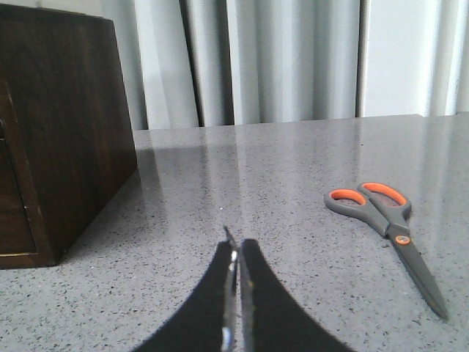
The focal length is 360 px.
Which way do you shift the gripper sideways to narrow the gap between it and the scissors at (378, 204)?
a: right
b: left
a
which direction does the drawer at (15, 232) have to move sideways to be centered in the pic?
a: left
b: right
b
